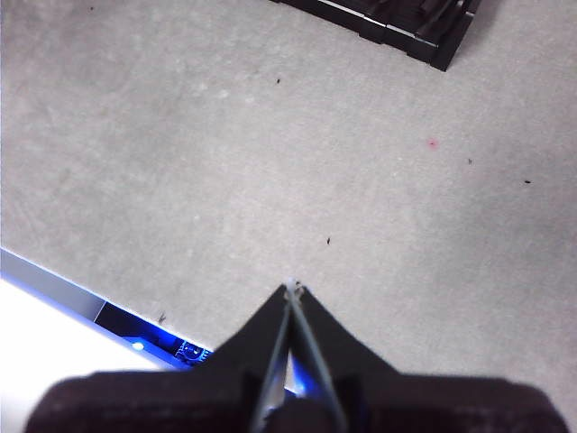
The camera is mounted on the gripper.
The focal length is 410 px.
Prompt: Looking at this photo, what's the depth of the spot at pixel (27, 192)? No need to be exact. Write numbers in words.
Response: three hundred ninety millimetres

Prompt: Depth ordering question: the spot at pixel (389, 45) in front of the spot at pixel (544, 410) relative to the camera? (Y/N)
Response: N

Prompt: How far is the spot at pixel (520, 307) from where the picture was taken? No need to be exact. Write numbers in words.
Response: three hundred forty-five millimetres

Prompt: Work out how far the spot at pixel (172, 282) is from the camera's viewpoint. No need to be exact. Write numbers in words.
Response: three hundred sixty-six millimetres

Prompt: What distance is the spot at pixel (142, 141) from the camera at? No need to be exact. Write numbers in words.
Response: three hundred ninety-four millimetres

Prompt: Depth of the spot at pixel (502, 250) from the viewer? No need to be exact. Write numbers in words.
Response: three hundred fifty-five millimetres

